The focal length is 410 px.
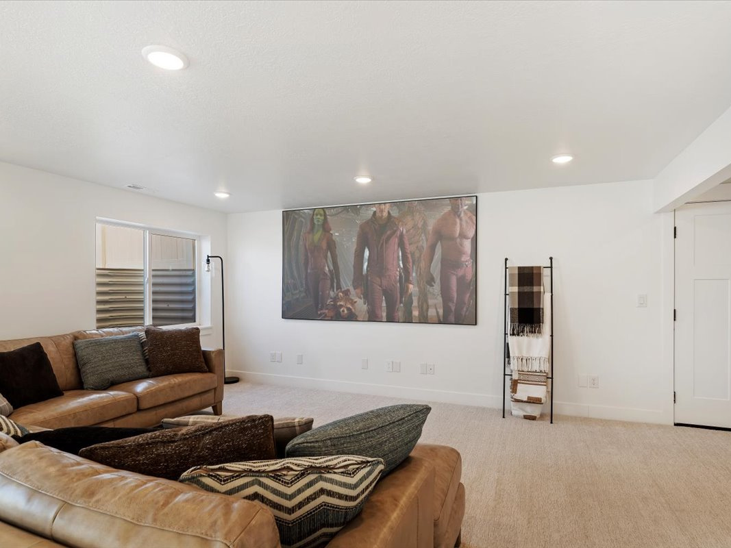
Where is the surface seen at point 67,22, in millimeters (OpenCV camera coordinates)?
(-1134, -957, 1594)

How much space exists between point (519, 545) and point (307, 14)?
8.37 ft

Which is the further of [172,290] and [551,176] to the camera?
[172,290]

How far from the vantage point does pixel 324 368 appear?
16.8ft

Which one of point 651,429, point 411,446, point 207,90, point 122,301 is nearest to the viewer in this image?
point 411,446

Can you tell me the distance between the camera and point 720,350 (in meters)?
3.52

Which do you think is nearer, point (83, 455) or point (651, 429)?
point (83, 455)

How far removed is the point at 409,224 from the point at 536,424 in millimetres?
2430

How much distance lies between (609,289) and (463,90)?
2877 mm

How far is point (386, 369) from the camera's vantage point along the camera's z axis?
482 cm

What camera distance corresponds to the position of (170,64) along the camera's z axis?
185 centimetres

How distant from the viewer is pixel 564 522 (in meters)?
2.19

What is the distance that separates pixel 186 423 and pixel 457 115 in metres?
2.09

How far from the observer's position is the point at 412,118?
8.00ft

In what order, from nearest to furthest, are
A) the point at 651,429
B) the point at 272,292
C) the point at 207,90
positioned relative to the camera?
the point at 207,90 → the point at 651,429 → the point at 272,292

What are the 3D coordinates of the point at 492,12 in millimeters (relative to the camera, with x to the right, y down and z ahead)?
(461, -949, 1469)

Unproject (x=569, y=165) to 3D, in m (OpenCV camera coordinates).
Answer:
(1.70, -0.91, 3.35)

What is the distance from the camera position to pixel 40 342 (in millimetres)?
3372

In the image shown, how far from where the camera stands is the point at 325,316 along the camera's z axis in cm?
512

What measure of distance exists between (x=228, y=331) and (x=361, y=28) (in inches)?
192

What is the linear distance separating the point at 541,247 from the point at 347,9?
11.1ft

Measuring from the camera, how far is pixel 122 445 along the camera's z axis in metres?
1.07

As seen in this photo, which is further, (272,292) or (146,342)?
(272,292)
